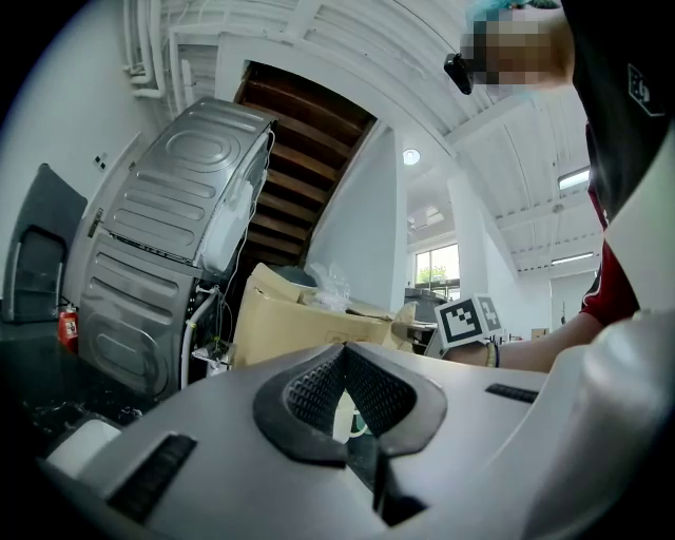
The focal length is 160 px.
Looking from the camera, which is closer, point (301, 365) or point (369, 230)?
point (301, 365)

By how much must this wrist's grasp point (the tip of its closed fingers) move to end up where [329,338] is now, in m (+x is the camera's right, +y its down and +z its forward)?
(-0.028, 0.094, 0.208)

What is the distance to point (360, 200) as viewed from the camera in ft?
4.302

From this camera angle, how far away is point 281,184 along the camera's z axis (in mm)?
1441

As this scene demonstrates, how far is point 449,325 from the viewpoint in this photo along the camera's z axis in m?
0.189

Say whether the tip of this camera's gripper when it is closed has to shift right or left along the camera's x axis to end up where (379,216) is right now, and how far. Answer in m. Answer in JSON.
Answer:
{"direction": "right", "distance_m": 0.255}

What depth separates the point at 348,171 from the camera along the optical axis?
1.486 metres

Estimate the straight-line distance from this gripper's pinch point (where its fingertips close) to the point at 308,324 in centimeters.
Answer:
21.3

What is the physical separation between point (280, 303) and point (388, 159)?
129.0cm

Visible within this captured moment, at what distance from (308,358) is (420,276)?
4062 millimetres

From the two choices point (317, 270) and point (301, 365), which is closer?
point (301, 365)

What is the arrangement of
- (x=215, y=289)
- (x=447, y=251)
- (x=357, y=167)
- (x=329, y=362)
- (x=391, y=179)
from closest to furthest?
1. (x=329, y=362)
2. (x=215, y=289)
3. (x=391, y=179)
4. (x=357, y=167)
5. (x=447, y=251)

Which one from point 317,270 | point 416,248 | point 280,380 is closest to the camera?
point 280,380

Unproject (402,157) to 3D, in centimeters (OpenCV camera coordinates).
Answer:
(48.4, -84.5, 103.3)

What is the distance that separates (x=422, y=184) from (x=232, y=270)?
2.577 m

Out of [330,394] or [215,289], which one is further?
[215,289]

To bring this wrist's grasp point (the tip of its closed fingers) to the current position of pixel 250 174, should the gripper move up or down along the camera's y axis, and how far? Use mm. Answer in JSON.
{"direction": "up", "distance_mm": 510}

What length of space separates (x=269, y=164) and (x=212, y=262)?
1315 millimetres

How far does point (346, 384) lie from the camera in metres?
0.096

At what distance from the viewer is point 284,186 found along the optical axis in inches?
57.41

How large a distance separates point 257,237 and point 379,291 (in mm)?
1625

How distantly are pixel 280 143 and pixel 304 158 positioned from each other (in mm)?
278

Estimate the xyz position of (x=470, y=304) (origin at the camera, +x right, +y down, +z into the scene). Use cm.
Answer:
(18.2, 5.1, 18.0)

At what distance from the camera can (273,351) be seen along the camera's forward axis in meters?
0.275

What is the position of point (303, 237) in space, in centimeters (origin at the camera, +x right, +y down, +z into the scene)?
(-44.3, -37.0, 192.0)

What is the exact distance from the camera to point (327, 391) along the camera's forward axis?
0.080m

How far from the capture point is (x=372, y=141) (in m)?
1.332
